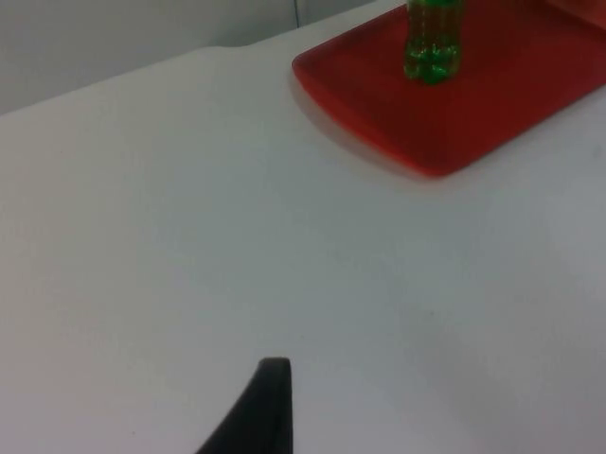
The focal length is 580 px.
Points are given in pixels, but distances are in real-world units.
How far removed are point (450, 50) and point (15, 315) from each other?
497 millimetres

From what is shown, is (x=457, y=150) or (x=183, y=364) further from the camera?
(x=457, y=150)

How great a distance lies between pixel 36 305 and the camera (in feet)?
1.644

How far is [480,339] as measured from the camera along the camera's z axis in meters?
0.442

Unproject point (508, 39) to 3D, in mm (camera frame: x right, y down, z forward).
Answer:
(239, -235, 693)

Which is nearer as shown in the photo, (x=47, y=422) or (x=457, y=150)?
(x=47, y=422)

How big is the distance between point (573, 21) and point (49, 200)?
632 mm

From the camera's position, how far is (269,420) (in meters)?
0.096

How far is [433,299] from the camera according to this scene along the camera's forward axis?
18.46 inches

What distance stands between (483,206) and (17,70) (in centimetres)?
53.1

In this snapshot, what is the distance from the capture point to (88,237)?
54.8 cm

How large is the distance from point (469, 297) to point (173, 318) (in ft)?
0.790

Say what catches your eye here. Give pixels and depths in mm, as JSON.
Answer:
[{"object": "bare white tabletop", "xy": [189, 235], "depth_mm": 538}]

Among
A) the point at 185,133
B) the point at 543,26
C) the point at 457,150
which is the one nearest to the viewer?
the point at 457,150

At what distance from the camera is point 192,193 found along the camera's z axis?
575 mm

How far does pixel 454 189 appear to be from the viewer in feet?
1.794

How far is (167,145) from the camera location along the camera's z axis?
628mm

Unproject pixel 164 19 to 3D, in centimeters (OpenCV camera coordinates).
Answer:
(-17.0, -26.2, 70.2)
